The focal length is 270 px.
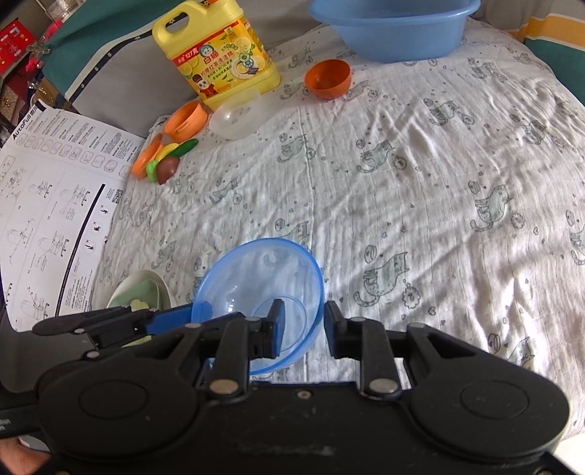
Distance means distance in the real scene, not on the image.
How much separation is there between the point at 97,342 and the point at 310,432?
0.166m

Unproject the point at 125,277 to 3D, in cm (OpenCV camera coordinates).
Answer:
(-27.9, 5.7, 35.9)

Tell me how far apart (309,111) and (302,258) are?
0.261m

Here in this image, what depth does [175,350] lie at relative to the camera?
71 millimetres

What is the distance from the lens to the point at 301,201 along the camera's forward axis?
28.0 cm

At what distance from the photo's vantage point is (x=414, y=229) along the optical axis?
214 millimetres

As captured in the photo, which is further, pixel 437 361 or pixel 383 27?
pixel 383 27

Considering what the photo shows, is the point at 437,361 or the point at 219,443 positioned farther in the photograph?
the point at 437,361

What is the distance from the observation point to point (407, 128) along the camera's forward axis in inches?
10.46

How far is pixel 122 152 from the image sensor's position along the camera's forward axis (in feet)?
2.005

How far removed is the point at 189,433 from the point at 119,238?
0.518 m

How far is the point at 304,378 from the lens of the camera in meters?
0.198

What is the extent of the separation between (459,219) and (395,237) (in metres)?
0.058

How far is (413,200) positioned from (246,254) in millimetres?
149

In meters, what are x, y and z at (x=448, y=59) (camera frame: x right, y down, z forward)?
(0.212, -0.267, 0.289)

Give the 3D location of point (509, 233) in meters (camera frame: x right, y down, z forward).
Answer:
(0.167, -0.007, 0.173)

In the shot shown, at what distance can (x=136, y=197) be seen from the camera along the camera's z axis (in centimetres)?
46.6

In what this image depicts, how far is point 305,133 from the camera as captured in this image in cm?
32.9

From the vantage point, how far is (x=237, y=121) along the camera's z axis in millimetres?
408

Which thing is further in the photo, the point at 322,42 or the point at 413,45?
the point at 322,42

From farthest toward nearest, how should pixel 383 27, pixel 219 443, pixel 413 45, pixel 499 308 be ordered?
pixel 413 45
pixel 383 27
pixel 499 308
pixel 219 443

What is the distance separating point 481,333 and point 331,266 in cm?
13.6

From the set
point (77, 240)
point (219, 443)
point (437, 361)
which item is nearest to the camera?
point (219, 443)
